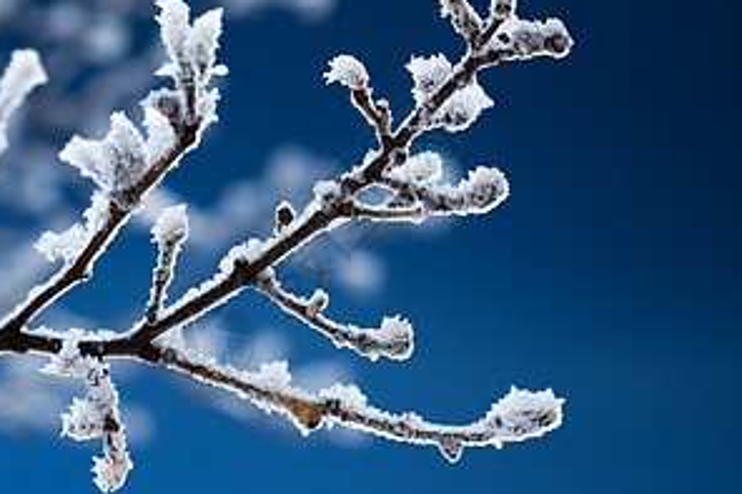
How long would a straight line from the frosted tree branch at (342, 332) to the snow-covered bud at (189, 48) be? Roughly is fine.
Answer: 0.07 metres.
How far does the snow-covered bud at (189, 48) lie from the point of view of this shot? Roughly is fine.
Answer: 0.26 metres.
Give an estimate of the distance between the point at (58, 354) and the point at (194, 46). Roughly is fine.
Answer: 0.07 metres.
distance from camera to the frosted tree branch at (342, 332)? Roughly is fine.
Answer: 0.30 metres.
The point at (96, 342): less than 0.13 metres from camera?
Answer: No.
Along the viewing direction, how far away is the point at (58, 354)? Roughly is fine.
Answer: 0.28 metres.
